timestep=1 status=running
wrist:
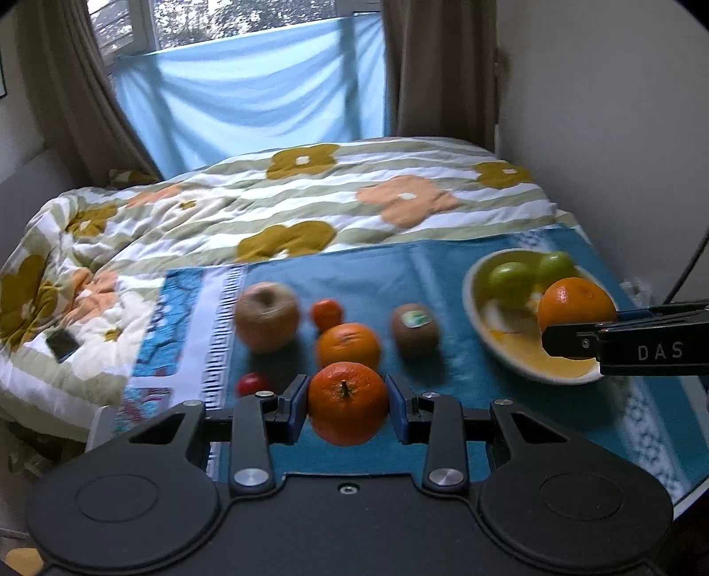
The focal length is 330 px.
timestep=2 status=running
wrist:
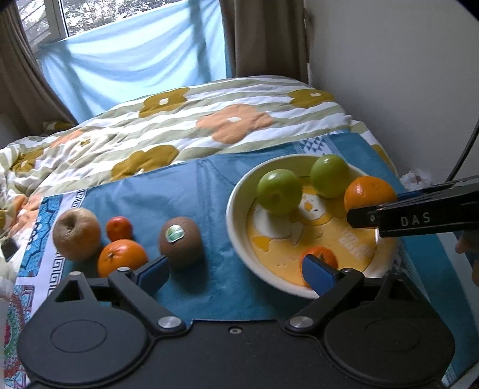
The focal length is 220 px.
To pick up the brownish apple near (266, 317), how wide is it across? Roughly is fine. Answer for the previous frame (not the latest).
It measures about 0.06 m.

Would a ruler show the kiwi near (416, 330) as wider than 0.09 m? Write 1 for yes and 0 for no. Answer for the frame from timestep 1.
0

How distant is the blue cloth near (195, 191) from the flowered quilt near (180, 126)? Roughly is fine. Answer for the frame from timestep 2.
Around 0.61 m, point to point.

